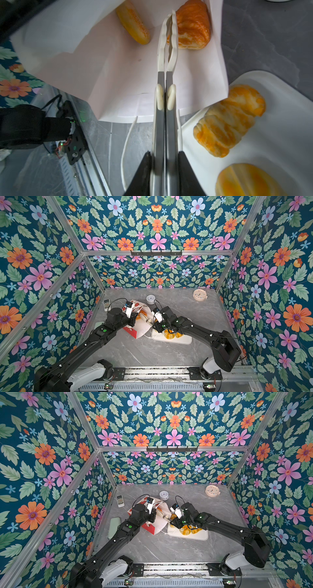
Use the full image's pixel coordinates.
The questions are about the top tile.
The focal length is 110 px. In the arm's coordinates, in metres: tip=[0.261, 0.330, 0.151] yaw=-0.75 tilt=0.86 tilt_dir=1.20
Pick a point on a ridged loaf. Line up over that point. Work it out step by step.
Ridged loaf: at (225, 122)
Going straight down, the gripper lands at: (162, 157)
Offset right in the image ≈ 0.061 m
Offset up in the image ≈ 0.032 m
Image right, in the arm's axes = (cos(yaw), sin(yaw)) = (cos(-0.75), sin(-0.75)) = (0.732, -0.682)
Image up, in the arm's axes = (-sin(yaw), cos(yaw)) = (0.682, 0.732)
Move = offset right × image right + offset up × image up = 0.061 × (0.732, -0.682) + 0.032 × (0.682, 0.732) = (0.066, -0.018) m
New position = tip + move = (0.261, 0.330) + (0.066, -0.018) = (0.327, 0.312) m
Length of the move = √(0.066² + (-0.018)²) = 0.068 m
Lined up before moving (within 0.02 m)? 0.068 ≥ 0.02, so no
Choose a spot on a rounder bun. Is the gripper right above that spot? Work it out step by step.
Rounder bun: at (245, 180)
Going straight down, the gripper lands at: (162, 157)
Offset right in the image ≈ 0.074 m
Offset up in the image ≈ -0.037 m
Image right, in the arm's axes = (cos(yaw), sin(yaw)) = (cos(-0.75), sin(-0.75)) = (0.732, -0.682)
Image up, in the arm's axes = (-sin(yaw), cos(yaw)) = (0.682, 0.732)
Move = offset right × image right + offset up × image up = 0.074 × (0.732, -0.682) + (-0.037) × (0.682, 0.732) = (0.029, -0.078) m
New position = tip + move = (0.261, 0.330) + (0.029, -0.078) = (0.290, 0.252) m
Length of the move = √(0.029² + (-0.078)²) = 0.083 m
Lined up (within 0.02 m)? 0.083 ≥ 0.02, so no
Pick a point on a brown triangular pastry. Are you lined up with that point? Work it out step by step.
Brown triangular pastry: at (191, 28)
Going straight down, the gripper lands at: (162, 157)
Offset right in the image ≈ 0.030 m
Offset up in the image ≈ 0.165 m
Image right, in the arm's axes = (cos(yaw), sin(yaw)) = (cos(-0.75), sin(-0.75)) = (0.732, -0.682)
Image up, in the arm's axes = (-sin(yaw), cos(yaw)) = (0.682, 0.732)
Move = offset right × image right + offset up × image up = 0.030 × (0.732, -0.682) + 0.165 × (0.682, 0.732) = (0.134, 0.100) m
New position = tip + move = (0.261, 0.330) + (0.134, 0.100) = (0.395, 0.430) m
Length of the move = √(0.134² + 0.100²) = 0.167 m
Lined up (within 0.02 m)? 0.167 ≥ 0.02, so no
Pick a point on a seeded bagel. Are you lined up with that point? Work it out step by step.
Seeded bagel: at (133, 25)
Going straight down, the gripper lands at: (162, 157)
Offset right in the image ≈ -0.086 m
Offset up in the image ≈ 0.222 m
Image right, in the arm's axes = (cos(yaw), sin(yaw)) = (cos(-0.75), sin(-0.75)) = (0.732, -0.682)
Image up, in the arm's axes = (-sin(yaw), cos(yaw)) = (0.682, 0.732)
Move = offset right × image right + offset up × image up = -0.086 × (0.732, -0.682) + 0.222 × (0.682, 0.732) = (0.088, 0.221) m
New position = tip + move = (0.261, 0.330) + (0.088, 0.221) = (0.349, 0.551) m
Length of the move = √(0.088² + 0.221²) = 0.238 m
Lined up (within 0.02 m)? 0.238 ≥ 0.02, so no
